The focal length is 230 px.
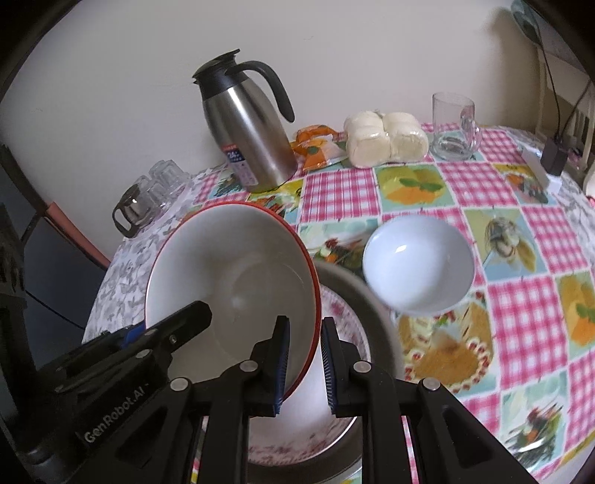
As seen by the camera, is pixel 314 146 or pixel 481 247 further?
pixel 314 146

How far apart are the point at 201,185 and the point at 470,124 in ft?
2.05

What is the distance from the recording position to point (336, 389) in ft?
0.23

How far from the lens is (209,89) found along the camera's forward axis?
0.901ft

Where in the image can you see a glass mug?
[456,129]

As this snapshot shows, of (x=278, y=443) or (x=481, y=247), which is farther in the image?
(x=481, y=247)

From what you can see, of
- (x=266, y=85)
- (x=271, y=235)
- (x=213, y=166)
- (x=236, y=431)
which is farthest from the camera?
(x=213, y=166)

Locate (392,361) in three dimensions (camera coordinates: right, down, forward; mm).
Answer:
(69, 74, 151)

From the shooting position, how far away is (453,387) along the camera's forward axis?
6.41 inches

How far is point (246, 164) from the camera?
1.232ft

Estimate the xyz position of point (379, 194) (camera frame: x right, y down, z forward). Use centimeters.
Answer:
(11.9, -10.4, 32.5)

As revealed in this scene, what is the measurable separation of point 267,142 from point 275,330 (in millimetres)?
353

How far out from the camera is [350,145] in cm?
33.8

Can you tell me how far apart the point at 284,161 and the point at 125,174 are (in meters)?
0.69

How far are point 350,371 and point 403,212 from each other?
0.28 m

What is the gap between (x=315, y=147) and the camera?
0.38 metres

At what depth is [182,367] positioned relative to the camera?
0.12 meters

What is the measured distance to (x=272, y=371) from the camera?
0.08 meters
